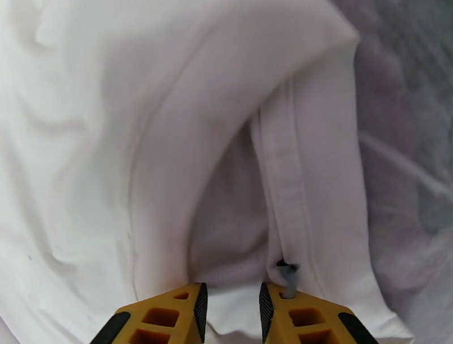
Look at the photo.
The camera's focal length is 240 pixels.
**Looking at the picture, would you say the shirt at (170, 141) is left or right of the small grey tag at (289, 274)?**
Left.

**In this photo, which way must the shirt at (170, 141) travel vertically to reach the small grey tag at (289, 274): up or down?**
Down.

